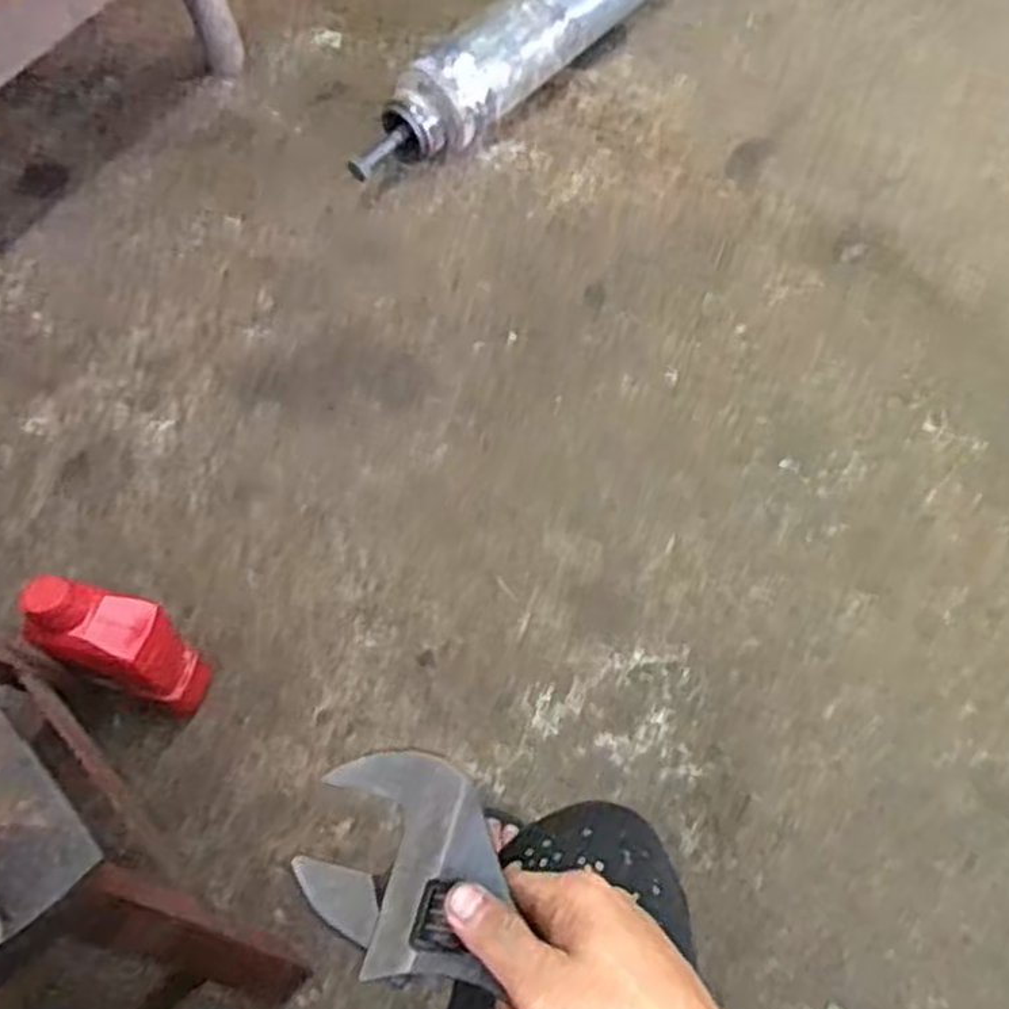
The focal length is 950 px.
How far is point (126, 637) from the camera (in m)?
0.917
